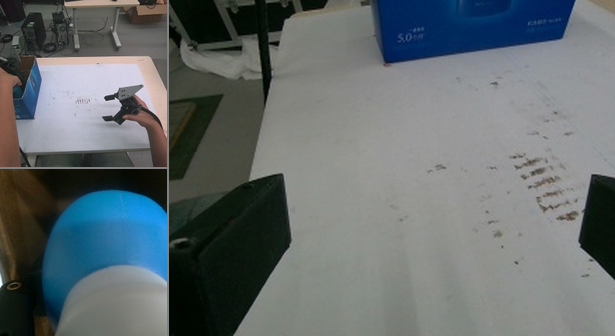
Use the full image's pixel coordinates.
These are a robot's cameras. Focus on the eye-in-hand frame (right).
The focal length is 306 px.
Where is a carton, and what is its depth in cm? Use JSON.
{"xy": [472, 23], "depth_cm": 37.1}
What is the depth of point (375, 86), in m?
0.354
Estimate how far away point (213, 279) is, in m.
0.059
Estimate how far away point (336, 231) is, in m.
0.221
